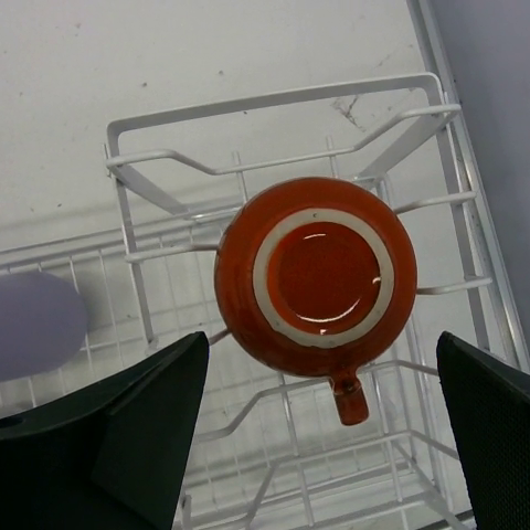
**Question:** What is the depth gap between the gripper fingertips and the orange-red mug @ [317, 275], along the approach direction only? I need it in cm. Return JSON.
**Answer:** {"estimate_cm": 1.9}

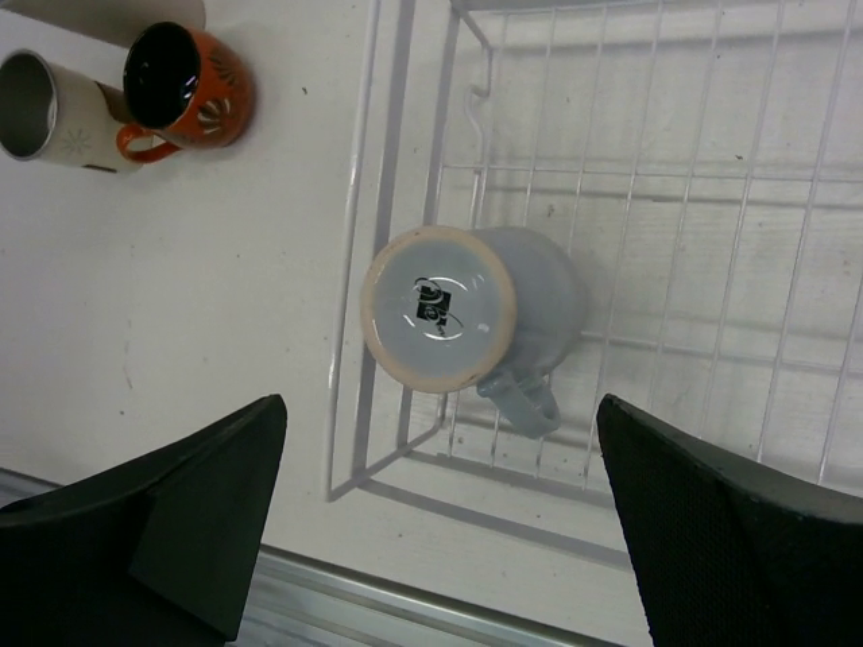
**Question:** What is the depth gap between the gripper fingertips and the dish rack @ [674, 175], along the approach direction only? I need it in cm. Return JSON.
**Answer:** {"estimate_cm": 17.5}

